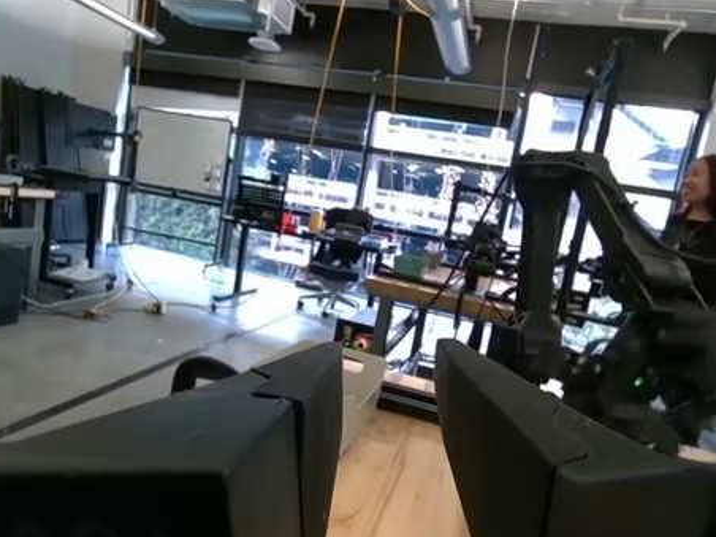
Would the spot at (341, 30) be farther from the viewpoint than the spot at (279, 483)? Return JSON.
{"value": true}
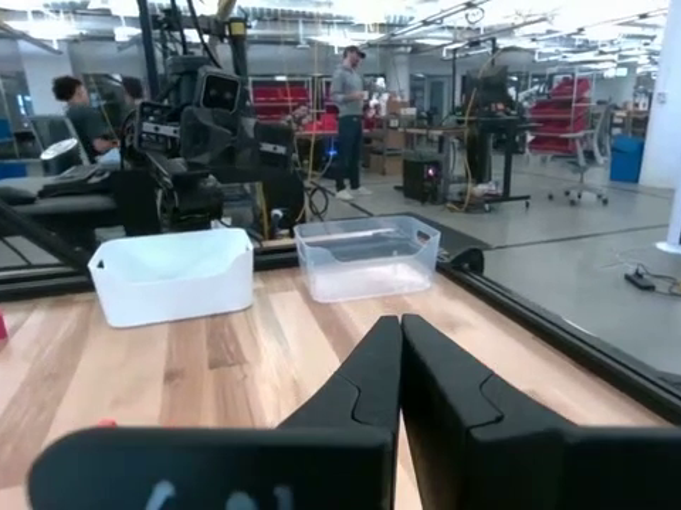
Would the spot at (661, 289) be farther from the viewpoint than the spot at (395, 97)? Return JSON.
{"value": false}
